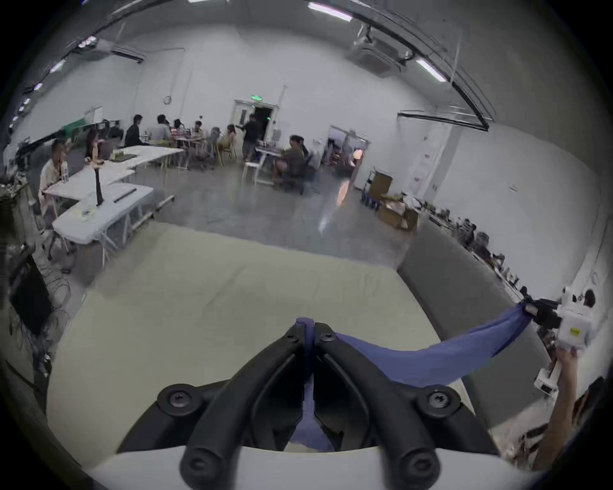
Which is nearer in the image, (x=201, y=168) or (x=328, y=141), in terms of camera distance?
(x=201, y=168)

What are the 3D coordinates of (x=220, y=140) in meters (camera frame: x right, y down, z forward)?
(-2.290, -2.803, 3.981)

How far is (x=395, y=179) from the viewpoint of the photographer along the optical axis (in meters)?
7.091

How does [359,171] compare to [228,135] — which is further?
[359,171]

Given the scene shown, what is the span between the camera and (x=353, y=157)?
654.8 cm

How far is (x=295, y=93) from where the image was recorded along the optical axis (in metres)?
4.782

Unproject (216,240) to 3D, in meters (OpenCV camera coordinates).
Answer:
(-0.565, -0.035, 1.048)

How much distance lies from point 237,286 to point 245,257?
0.768ft

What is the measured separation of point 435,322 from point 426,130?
8735 millimetres

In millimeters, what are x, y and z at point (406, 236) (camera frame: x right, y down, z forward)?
(2539, -231, 4204)

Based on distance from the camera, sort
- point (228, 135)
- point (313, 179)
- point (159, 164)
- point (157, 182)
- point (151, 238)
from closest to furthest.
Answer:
point (151, 238), point (157, 182), point (159, 164), point (228, 135), point (313, 179)

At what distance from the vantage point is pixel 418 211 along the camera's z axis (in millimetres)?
4190

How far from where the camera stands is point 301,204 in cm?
362.8

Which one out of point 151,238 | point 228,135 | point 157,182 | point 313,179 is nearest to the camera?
point 151,238

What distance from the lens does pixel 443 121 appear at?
364.6cm

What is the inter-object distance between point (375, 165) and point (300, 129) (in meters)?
3.332

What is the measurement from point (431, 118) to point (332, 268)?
21.170ft

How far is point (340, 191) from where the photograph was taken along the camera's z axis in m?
5.865

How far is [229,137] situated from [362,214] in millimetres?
4262

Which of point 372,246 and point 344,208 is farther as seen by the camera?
point 344,208

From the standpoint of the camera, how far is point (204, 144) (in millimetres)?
3545

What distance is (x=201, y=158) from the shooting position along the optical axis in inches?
141.66

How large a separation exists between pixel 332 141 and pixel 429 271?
6.471 metres
